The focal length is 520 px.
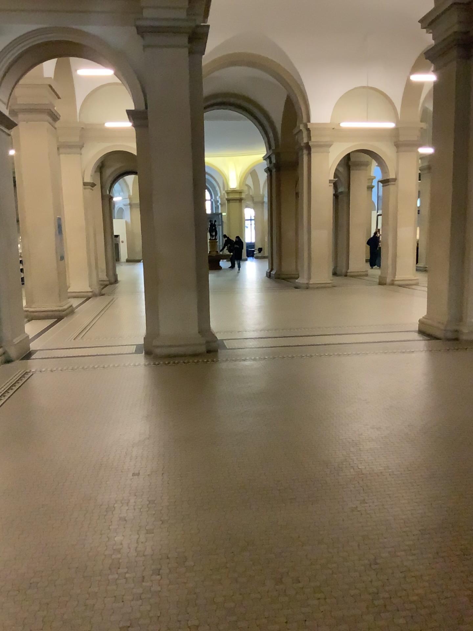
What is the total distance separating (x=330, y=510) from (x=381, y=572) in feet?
1.82

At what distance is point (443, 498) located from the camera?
3039 mm

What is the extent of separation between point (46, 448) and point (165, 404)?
3.90 feet

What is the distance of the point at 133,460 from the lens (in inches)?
143

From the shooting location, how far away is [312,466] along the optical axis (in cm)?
350

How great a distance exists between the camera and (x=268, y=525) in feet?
9.19

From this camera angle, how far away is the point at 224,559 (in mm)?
2514

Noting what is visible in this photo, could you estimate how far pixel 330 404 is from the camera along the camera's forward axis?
4.68 meters

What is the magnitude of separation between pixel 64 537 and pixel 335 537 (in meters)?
1.40

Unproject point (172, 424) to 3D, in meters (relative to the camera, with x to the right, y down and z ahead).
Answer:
(-0.52, 0.95, 4.30)

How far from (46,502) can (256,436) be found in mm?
1590

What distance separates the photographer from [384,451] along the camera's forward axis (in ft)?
12.1

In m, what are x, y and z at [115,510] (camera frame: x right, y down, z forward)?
(-0.68, 1.15, 2.98)

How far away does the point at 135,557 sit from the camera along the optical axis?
254cm

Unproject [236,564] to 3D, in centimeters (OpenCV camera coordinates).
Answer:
(0, 121, 248)

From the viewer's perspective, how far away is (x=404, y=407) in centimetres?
455
